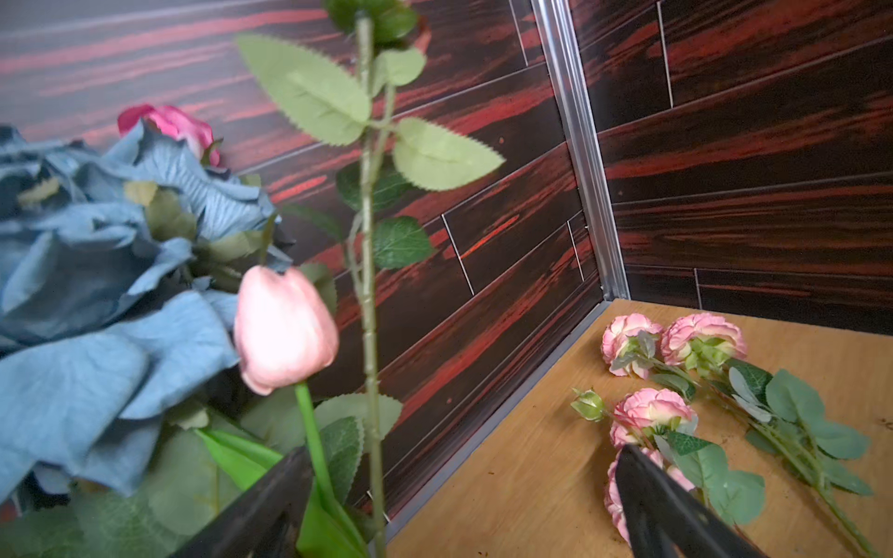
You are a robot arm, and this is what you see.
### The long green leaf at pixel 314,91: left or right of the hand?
left

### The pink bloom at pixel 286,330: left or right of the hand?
left

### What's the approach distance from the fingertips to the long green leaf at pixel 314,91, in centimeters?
7.2

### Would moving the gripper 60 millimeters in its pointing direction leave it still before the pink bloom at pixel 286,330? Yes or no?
No

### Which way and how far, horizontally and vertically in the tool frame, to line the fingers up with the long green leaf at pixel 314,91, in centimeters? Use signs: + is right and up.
[-5.3, 9.5]

